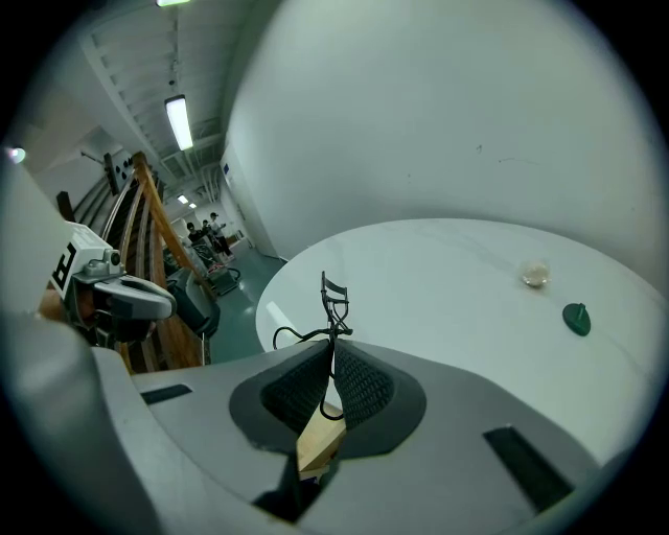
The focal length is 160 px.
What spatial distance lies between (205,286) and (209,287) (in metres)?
0.17

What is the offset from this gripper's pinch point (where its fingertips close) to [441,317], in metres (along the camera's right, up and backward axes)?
(0.164, -0.024, -0.091)

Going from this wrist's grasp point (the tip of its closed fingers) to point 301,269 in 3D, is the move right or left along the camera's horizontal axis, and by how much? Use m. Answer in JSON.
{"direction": "left", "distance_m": 0.084}

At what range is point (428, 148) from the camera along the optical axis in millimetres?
397

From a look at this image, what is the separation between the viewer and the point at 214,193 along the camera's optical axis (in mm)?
3312

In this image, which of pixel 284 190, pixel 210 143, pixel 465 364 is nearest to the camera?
pixel 465 364

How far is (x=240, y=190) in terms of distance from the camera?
2267 millimetres

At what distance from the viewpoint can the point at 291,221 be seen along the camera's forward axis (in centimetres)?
147.9

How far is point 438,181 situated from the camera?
43.1 centimetres

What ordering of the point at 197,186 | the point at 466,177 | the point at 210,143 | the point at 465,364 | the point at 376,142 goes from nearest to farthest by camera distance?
1. the point at 465,364
2. the point at 466,177
3. the point at 376,142
4. the point at 210,143
5. the point at 197,186

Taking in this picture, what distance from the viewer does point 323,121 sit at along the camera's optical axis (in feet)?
2.03

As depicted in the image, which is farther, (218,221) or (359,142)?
(218,221)

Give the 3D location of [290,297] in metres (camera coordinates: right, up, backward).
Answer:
(-0.097, -0.073, -0.342)

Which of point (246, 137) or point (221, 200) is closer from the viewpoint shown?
point (246, 137)

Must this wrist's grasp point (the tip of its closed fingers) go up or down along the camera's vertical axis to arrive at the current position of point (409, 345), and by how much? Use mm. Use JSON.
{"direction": "down", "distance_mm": 53}

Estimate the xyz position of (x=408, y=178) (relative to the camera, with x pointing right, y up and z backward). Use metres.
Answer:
(0.274, 0.318, -0.506)

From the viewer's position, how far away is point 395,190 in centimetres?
57.3

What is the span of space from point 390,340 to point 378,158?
25.23 inches

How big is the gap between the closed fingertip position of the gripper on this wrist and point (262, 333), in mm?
217

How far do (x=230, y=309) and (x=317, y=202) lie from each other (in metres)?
1.68

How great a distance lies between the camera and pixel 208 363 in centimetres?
100.6

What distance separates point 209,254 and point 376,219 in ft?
11.87

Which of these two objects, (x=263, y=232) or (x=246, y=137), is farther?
(x=263, y=232)

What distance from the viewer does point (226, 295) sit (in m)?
2.06

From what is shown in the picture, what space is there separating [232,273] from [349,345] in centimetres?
298.0

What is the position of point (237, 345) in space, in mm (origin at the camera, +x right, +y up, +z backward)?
(-857, -724, -1196)

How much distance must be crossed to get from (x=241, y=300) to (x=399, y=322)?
2109 mm
